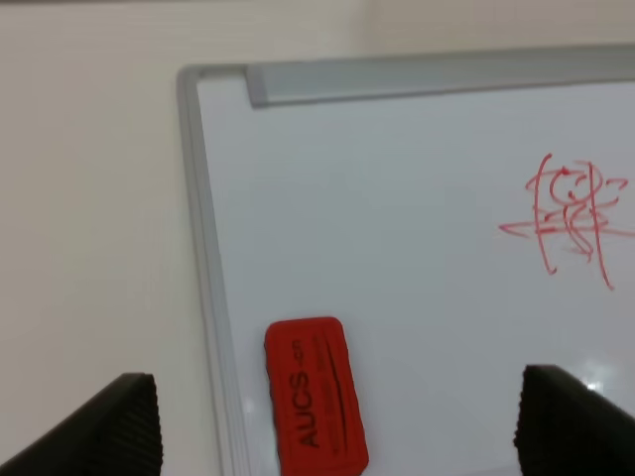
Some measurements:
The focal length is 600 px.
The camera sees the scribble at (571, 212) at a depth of 532 mm.
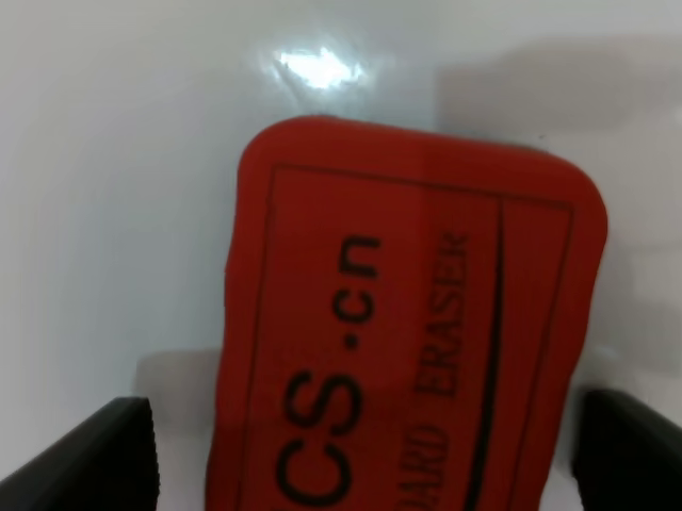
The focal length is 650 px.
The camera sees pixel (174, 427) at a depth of 136 mm.
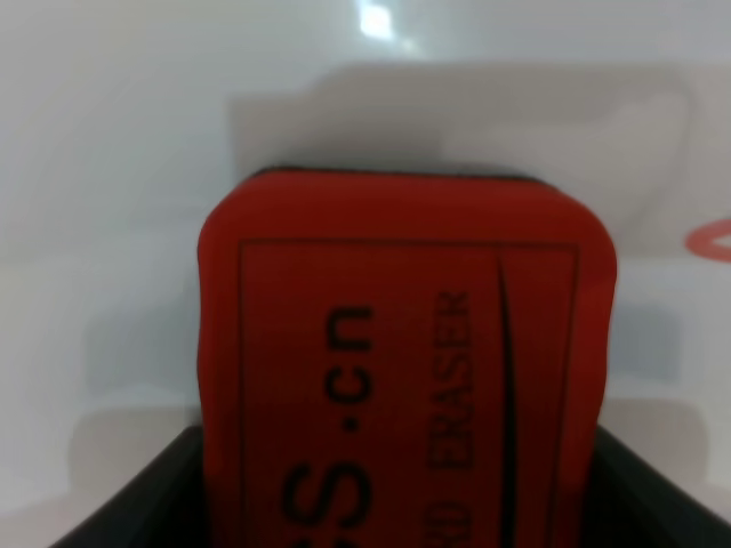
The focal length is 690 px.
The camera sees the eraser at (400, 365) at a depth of 91 mm.
